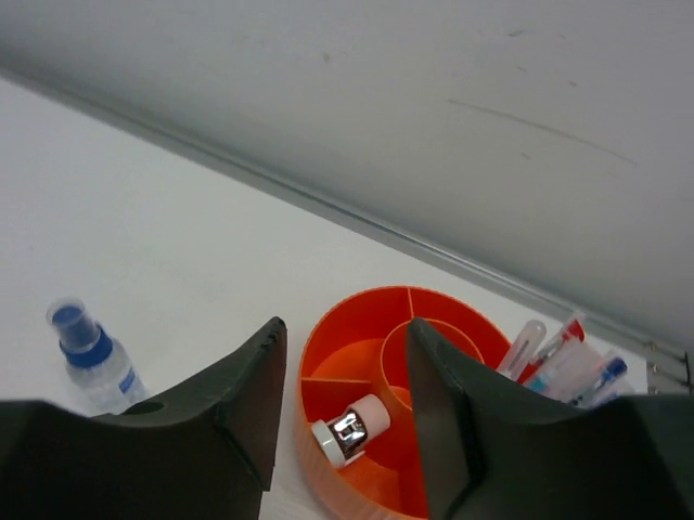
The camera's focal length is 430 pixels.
Right now, the orange tub @ <352, 360> is 17.7 centimeters from the gripper tips.
